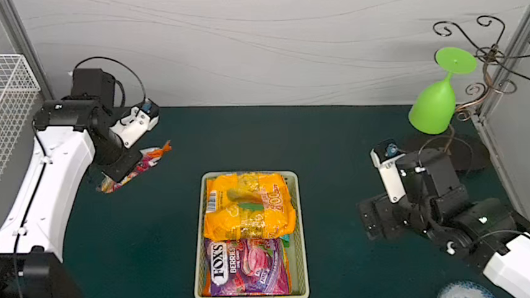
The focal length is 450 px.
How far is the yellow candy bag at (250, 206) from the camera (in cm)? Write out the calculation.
Physical size ≈ 18.6 cm
Opposite edges: (204, 206), (295, 206)
Size in pixels = 295 - 204 = 91 px
Depth = focal length · physical size / size in pixels = 450 · 18.6 / 91 = 92.0 cm
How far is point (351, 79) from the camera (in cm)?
122.2
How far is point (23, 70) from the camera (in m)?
0.78
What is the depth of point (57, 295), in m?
0.46
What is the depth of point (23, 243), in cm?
47.2
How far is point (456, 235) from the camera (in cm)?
53.7
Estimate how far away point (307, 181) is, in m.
0.99
